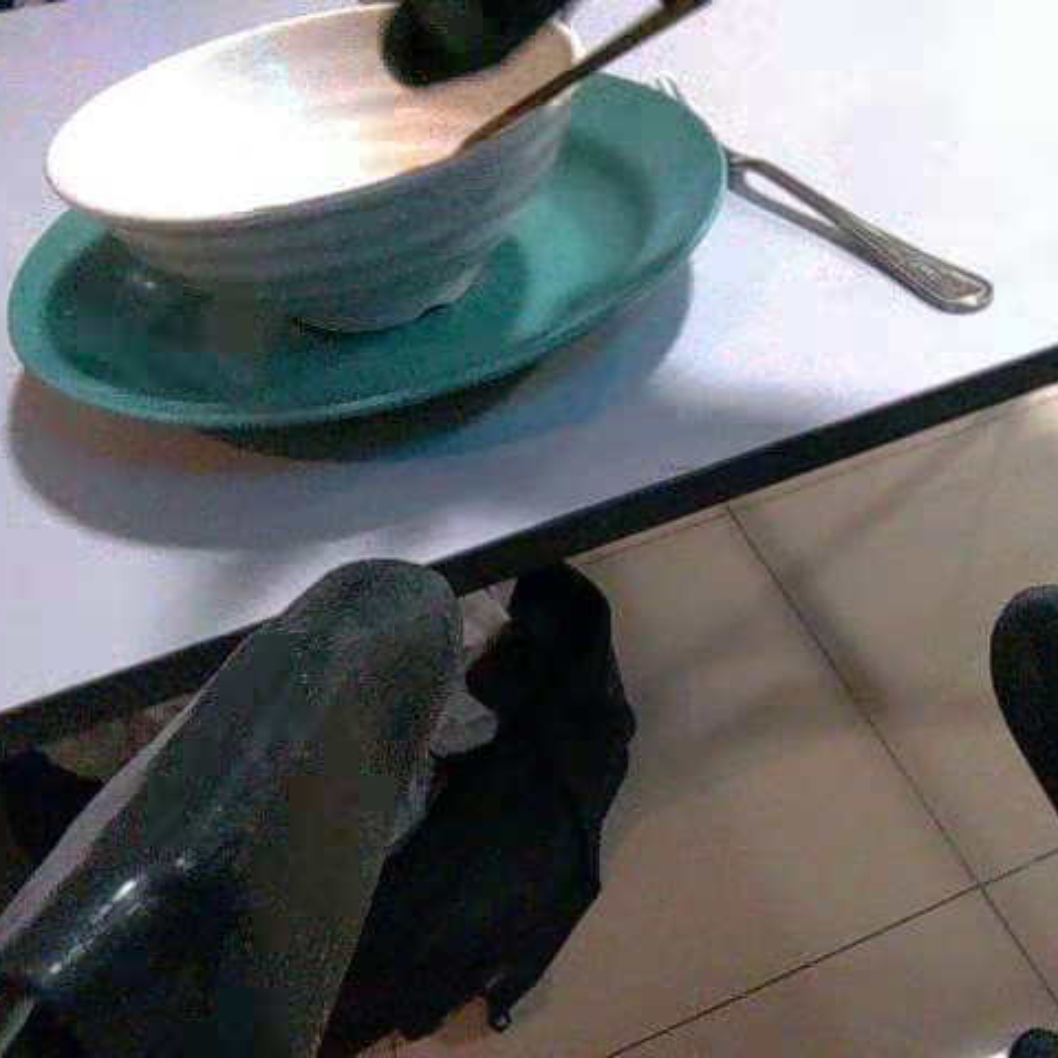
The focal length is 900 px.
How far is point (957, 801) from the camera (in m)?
0.875
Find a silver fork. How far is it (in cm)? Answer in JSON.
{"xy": [953, 287], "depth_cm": 25.8}
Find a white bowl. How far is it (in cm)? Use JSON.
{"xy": [267, 166], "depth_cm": 29.5}
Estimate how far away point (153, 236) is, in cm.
20.3
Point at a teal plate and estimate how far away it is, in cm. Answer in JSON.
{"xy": [139, 347], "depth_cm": 25.9}
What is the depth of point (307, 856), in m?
0.065
